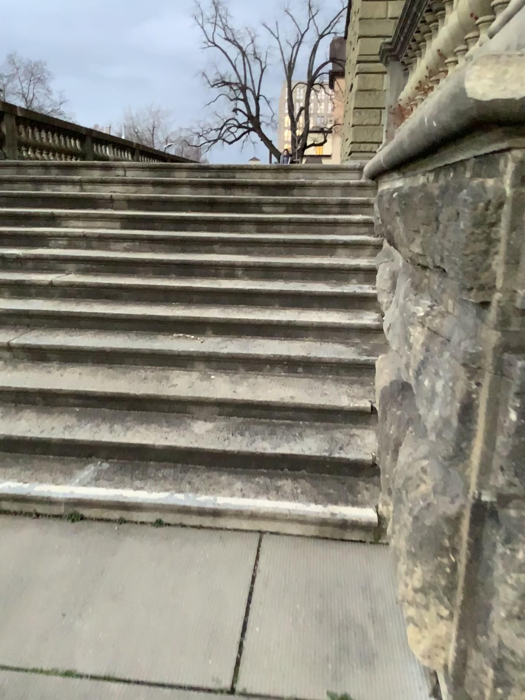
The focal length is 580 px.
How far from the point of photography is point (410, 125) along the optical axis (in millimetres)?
1864

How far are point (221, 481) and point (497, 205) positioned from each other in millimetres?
1890

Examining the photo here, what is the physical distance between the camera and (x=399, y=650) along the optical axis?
1.98 meters

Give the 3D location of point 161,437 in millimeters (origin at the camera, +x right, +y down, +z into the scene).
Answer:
(-520, 495, 3006)

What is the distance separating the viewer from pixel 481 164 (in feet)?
4.98

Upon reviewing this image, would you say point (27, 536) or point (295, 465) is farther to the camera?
point (295, 465)

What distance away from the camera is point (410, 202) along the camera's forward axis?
2215 mm

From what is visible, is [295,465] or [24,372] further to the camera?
[24,372]

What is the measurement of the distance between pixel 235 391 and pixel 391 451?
118 centimetres

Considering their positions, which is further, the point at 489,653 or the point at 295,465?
the point at 295,465

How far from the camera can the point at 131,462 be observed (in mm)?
2918

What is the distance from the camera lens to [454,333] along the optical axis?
5.43 ft

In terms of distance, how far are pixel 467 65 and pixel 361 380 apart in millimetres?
2266

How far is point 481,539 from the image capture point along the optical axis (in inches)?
61.1

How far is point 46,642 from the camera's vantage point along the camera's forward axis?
1.96m

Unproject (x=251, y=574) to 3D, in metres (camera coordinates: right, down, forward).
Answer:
(-0.04, 0.94, 2.34)

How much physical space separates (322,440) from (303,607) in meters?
0.98

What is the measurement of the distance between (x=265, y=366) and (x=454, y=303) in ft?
6.53

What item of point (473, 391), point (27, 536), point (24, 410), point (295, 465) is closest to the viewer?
point (473, 391)

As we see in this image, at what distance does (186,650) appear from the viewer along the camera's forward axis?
194 cm

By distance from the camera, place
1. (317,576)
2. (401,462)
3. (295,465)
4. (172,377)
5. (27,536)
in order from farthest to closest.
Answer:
(172,377) > (295,465) > (27,536) > (317,576) > (401,462)

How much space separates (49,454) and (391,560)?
1767mm

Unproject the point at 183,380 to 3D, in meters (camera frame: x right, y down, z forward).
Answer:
(-0.46, 0.22, 3.40)
